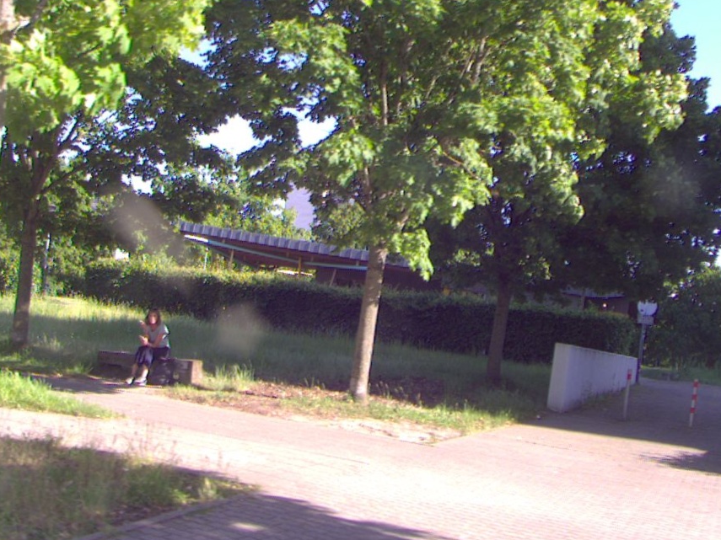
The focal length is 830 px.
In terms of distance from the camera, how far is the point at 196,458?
300 inches

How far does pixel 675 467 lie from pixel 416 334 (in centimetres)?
1796

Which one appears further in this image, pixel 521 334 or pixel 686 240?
pixel 521 334

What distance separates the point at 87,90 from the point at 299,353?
16.3 m

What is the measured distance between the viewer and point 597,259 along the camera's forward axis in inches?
746

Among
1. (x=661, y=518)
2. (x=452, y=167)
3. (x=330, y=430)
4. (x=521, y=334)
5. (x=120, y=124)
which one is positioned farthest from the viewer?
(x=521, y=334)

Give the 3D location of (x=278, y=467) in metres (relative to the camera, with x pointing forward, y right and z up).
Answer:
(7.63, -0.76, -1.78)

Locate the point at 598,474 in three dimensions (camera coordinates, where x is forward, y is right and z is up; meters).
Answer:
(9.54, 2.74, -2.28)

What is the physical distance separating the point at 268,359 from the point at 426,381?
413 centimetres

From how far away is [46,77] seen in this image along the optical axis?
622cm

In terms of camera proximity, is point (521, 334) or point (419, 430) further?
point (521, 334)

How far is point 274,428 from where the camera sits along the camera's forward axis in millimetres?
10293

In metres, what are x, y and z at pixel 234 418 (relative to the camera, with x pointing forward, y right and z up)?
(10.76, -1.66, -1.88)

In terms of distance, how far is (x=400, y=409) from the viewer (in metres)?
13.0

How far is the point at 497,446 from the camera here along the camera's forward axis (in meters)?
10.9

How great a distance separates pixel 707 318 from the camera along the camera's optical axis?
7960cm

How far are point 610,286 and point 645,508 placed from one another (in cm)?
1293

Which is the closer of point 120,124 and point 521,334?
point 120,124

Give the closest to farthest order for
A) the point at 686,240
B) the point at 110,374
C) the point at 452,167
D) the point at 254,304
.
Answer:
the point at 452,167 → the point at 110,374 → the point at 686,240 → the point at 254,304

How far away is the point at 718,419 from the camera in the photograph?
739 inches

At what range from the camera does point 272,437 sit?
9.53 metres

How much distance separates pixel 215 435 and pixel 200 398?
330cm

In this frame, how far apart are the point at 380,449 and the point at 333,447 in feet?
1.93
